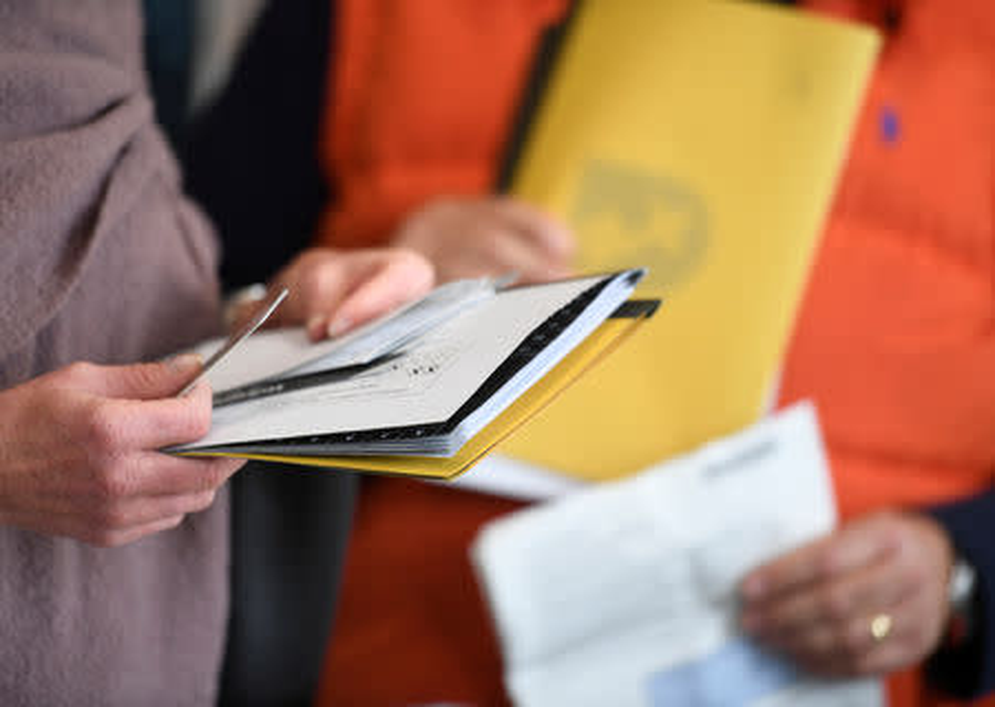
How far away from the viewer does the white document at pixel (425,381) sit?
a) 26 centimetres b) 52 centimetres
b
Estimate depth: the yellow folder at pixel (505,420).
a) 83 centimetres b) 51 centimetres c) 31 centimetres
b
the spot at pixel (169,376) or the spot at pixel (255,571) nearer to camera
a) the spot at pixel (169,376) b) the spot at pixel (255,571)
a
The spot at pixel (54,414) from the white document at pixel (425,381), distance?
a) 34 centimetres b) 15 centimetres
b
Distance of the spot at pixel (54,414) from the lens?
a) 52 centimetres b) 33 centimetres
a
